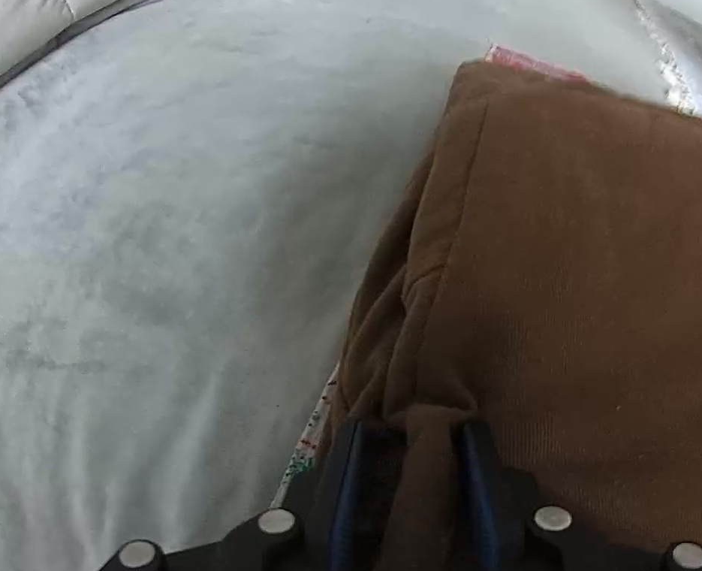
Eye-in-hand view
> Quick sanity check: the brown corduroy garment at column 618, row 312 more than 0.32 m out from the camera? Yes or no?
no
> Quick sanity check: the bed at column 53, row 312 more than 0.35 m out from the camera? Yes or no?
no
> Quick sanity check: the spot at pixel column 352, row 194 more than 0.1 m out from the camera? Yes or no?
yes
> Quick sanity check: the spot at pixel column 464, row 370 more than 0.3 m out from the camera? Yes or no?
no
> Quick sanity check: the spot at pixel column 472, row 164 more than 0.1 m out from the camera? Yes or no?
yes
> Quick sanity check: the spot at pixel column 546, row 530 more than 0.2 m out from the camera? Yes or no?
no
